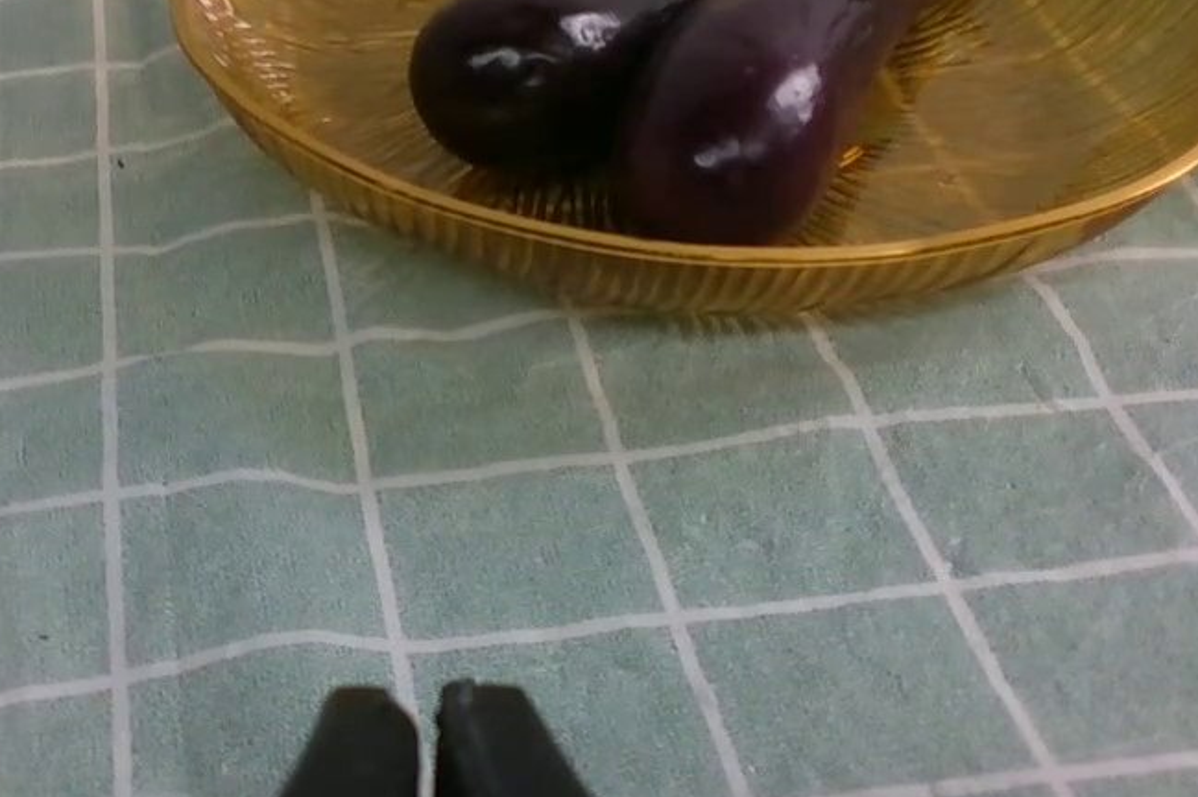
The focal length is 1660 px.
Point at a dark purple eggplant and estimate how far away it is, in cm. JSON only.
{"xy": [765, 69], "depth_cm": 33.0}
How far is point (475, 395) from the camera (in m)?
0.323
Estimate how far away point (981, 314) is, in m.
0.338
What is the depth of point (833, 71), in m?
0.338
